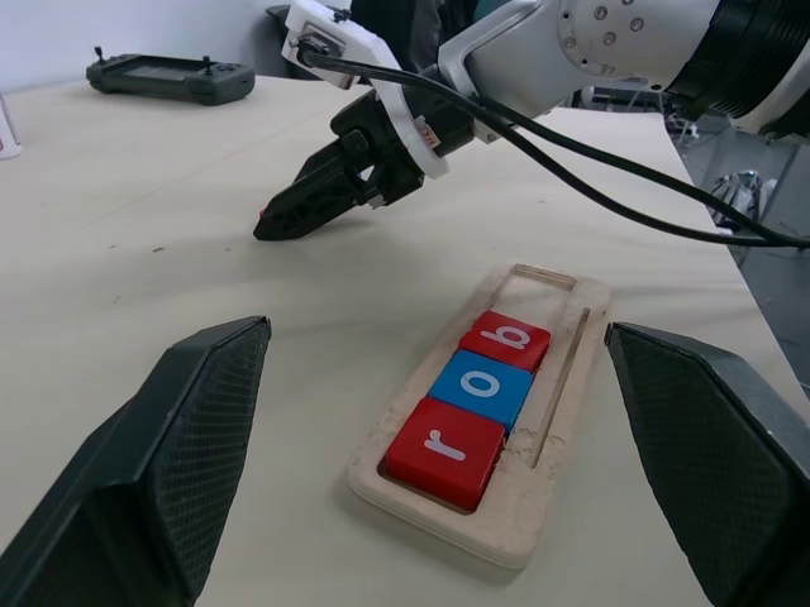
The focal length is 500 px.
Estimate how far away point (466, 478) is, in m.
0.154
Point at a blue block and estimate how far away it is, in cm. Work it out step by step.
Position in the image: (485, 386)
Endpoints: (444, 368), (522, 403)
Apparent size = √((522 − 444)² + (403 − 368)²) = 85 px
Real size ≈ 3.2 cm
Distance = focal length × real size / apparent size = 500 × 3.2 / 85 = 18.8 cm
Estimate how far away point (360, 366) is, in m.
0.216
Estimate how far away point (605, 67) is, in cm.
22.1
